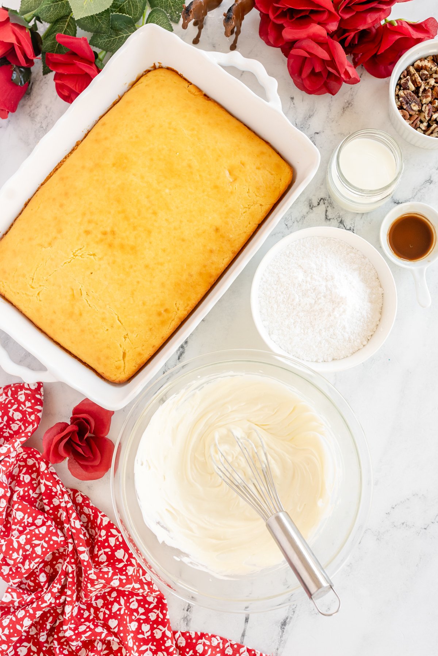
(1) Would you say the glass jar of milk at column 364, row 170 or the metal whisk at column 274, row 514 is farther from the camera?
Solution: The glass jar of milk
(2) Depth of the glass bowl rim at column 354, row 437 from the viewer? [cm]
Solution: Approximately 71.6 centimetres
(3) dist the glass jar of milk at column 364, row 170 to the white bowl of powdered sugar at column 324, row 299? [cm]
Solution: Approximately 16.0 centimetres
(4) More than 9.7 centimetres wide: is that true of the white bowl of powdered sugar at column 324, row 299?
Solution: Yep
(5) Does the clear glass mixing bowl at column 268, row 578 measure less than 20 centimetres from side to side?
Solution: Nope
